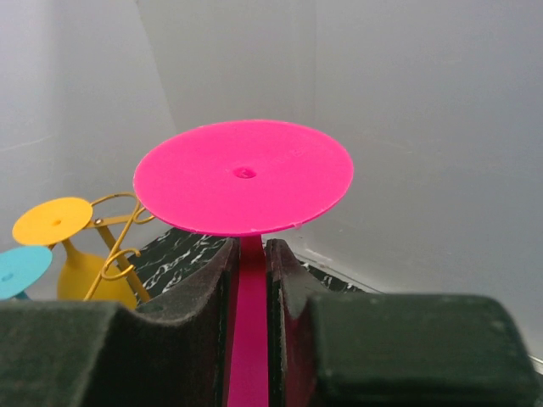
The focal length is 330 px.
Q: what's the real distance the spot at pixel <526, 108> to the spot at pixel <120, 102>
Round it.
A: 71 centimetres
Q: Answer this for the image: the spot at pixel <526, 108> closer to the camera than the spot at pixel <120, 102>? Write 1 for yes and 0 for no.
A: 1
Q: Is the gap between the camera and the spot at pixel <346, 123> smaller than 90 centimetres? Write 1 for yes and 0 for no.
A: 1
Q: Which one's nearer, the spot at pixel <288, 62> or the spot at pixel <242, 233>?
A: the spot at pixel <242, 233>
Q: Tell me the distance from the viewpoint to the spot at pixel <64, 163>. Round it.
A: 67 centimetres
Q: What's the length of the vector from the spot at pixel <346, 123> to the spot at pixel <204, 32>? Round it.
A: 33 centimetres
